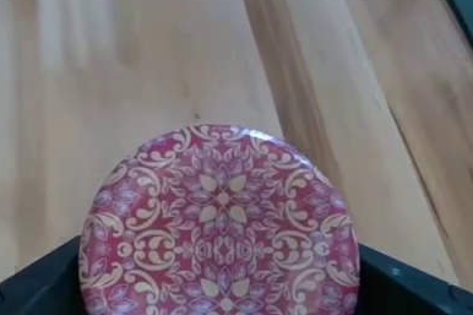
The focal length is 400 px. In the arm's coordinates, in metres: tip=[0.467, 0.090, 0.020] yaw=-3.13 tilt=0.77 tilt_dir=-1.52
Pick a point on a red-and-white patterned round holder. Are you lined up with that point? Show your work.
Red-and-white patterned round holder: at (218, 258)
Where the gripper would land if lowered vertically: (217, 251)
Gap right in the image ≈ -0.001 m
Gap up in the image ≈ -0.007 m
Image right, in the arm's axes = (cos(yaw), sin(yaw)) = (cos(-3.13), sin(-3.13)) = (-1.000, -0.012)
Image up, in the arm's axes = (-sin(yaw), cos(yaw)) = (0.012, -1.000)
Move = gap right × image right + gap up × image up = -0.001 × (-1.000, -0.012) + (-0.007) × (0.012, -1.000) = (0.001, 0.007) m
Target = tip + move = (0.467, 0.090) + (0.001, 0.007) = (0.468, 0.097) m
Length of the move = √(0.001² + 0.007²) = 0.007 m
Lined up (within 0.02 m)? 0.007 < 0.02, so yes
